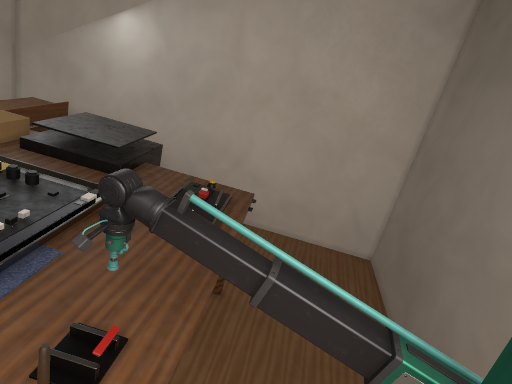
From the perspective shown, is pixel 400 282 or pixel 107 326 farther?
pixel 400 282

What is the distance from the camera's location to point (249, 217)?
11.134 ft

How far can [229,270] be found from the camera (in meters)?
0.66

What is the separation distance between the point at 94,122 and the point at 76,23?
55.55 inches

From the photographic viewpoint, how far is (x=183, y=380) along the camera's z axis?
5.616 ft

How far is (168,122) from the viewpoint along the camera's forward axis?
3.20 meters

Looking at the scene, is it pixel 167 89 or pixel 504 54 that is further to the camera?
pixel 167 89

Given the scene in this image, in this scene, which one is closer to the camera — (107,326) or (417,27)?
(107,326)

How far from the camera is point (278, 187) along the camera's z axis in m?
3.25

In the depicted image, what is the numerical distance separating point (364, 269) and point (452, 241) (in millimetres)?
1244

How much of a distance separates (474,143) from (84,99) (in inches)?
125.18

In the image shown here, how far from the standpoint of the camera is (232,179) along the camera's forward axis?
3.29 m

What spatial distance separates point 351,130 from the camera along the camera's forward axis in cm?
297.9

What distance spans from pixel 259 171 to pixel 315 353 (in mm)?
1656

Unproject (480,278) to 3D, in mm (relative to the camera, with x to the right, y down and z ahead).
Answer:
(1072, 413, 1663)

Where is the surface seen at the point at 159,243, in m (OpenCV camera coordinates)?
(-0.392, 0.209, 1.416)

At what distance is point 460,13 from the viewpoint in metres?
2.58

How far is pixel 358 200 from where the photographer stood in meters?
3.17

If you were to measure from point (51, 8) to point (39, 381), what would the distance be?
10.907 feet

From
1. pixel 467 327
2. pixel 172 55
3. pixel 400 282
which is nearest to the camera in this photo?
pixel 467 327

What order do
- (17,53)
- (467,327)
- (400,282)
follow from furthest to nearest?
(17,53) > (400,282) > (467,327)

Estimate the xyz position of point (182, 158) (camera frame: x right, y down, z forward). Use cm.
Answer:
(-69.5, -31.7, 329.6)

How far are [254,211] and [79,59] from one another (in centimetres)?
210.4
